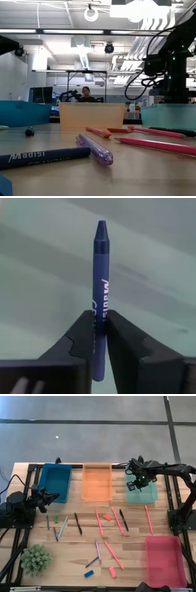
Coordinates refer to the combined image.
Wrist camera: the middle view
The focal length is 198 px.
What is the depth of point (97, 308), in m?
0.096
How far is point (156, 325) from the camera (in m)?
0.136
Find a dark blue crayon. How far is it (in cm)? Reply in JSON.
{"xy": [98, 279], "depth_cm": 9.3}
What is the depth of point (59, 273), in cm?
12.5
